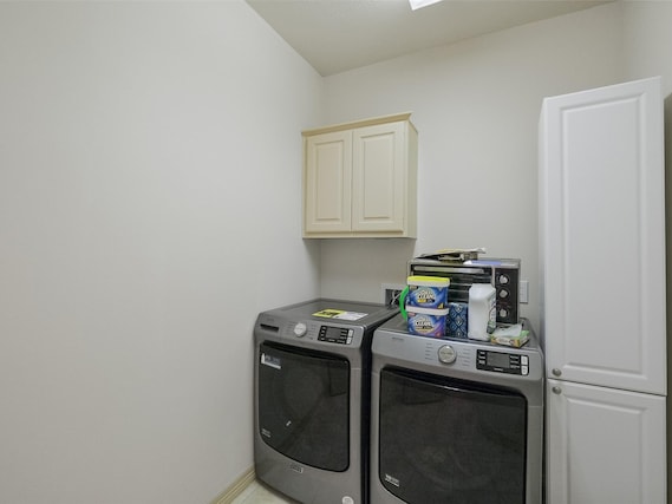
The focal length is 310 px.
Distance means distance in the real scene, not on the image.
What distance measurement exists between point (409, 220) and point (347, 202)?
41 centimetres

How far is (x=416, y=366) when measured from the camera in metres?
1.36

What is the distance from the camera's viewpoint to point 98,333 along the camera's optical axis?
1036mm

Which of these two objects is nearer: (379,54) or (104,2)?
(104,2)

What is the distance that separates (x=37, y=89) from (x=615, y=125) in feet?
6.48

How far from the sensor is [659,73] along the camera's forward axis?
1.29m

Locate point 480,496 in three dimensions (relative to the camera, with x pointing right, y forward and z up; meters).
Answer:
(0.55, 1.23, -0.94)

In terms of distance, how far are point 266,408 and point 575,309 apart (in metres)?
1.53

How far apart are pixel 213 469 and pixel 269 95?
2077 millimetres

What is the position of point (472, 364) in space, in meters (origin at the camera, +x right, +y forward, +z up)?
(0.54, 1.26, -0.44)

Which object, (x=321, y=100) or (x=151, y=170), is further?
(x=321, y=100)

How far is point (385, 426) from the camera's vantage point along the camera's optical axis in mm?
1421

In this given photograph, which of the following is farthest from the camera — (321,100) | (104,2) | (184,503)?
(321,100)

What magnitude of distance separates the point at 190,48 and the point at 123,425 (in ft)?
5.20

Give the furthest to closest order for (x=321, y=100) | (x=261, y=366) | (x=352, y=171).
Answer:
(x=321, y=100) → (x=352, y=171) → (x=261, y=366)

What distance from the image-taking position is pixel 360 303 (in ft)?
7.36

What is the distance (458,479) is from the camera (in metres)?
1.26

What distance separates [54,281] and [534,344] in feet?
5.85

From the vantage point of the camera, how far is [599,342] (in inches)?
49.1

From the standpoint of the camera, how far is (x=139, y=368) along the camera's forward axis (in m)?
1.17

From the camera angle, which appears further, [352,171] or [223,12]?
[352,171]

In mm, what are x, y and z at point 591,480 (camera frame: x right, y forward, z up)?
(956, 1222, -864)

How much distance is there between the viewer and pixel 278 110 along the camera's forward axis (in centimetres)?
198
